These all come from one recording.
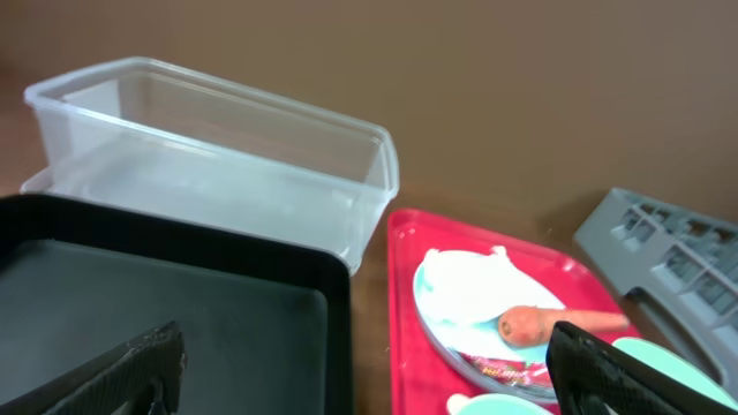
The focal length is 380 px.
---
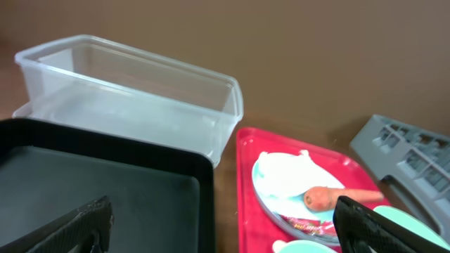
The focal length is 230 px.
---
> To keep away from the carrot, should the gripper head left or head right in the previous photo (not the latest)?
Left
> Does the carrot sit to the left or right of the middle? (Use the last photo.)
Right
